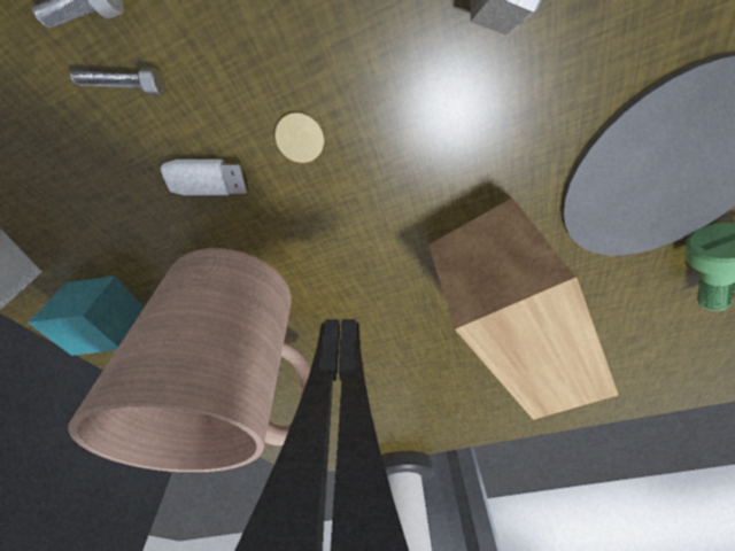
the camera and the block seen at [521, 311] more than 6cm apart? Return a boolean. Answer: true
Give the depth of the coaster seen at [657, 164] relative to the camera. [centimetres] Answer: 15.6cm
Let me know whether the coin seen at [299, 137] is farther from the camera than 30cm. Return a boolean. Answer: false
